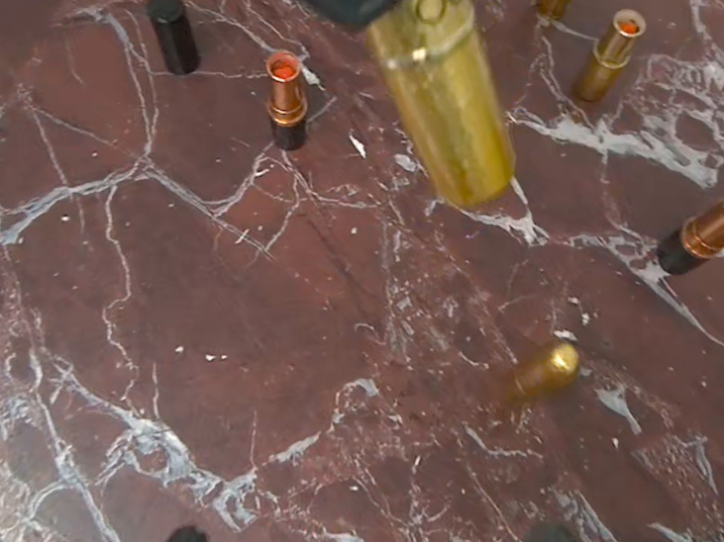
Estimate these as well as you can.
The distance between the lens and pixel (307, 472) is 32.1 cm.
The actual distance between pixel (467, 540) and pixel (46, 226) is close to 25.2 cm.
Judging by eye, pixel (241, 421) is 32.6 cm from the camera.
distance from pixel (704, 285) to pixel (307, 472) is roughly 22.5 cm
The distance from pixel (285, 227) to pixel (241, 421) is 9.3 cm.
